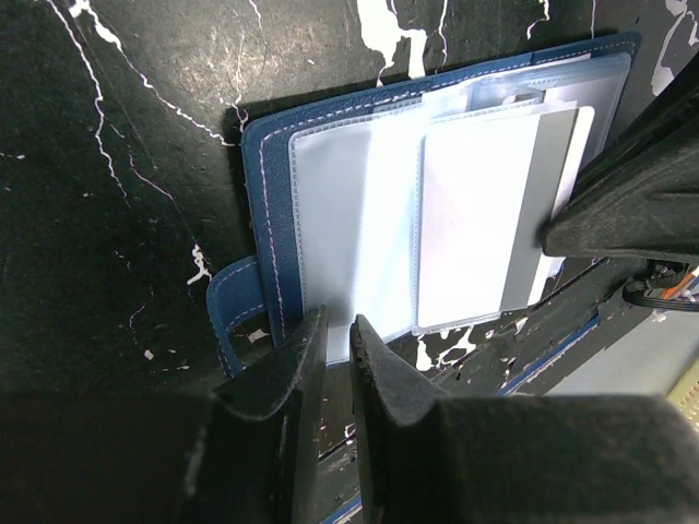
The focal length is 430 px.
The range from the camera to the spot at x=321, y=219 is 12.4 cm.
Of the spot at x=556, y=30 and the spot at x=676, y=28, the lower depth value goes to the spot at x=556, y=30.
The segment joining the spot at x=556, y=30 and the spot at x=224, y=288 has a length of 13.8 cm.
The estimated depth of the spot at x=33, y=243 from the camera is 9.4 cm.
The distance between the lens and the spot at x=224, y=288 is 12.6 cm.
